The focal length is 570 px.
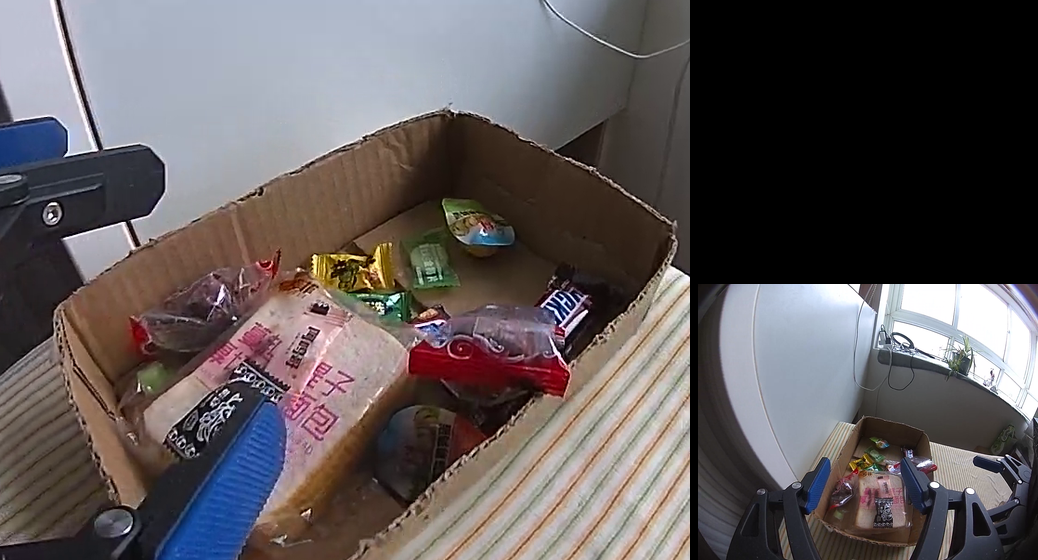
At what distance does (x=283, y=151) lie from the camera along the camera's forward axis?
37.7cm

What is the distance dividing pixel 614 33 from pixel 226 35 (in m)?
0.468

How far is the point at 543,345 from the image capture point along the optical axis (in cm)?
18.7

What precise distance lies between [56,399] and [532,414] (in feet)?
0.809

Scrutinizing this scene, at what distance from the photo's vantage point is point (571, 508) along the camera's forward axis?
213 millimetres

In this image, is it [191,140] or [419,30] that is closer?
[191,140]

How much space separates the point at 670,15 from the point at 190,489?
0.689 meters

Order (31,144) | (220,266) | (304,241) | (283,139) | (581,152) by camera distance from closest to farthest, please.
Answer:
1. (31,144)
2. (220,266)
3. (304,241)
4. (283,139)
5. (581,152)

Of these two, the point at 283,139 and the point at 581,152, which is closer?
the point at 283,139

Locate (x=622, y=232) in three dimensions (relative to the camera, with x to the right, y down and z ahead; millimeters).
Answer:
(138, -23, 262)

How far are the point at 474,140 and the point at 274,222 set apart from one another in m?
0.127

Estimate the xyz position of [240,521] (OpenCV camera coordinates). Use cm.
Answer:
(-2.1, 4.3, 9.7)

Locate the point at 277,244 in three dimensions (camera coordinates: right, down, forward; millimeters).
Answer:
(-37, -19, 310)

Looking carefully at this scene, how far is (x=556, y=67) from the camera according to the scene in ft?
1.710

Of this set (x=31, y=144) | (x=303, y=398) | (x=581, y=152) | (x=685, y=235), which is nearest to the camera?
(x=31, y=144)

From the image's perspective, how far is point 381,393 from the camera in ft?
0.715

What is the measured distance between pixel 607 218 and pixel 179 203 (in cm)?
25.0

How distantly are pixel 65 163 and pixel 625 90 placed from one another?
0.697 meters

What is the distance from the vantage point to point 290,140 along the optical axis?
1.236 feet

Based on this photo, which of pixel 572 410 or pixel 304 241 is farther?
pixel 304 241

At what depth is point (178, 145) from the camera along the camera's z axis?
12.77 inches

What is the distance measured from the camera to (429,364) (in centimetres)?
19.6

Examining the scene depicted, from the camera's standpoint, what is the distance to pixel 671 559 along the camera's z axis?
188 mm
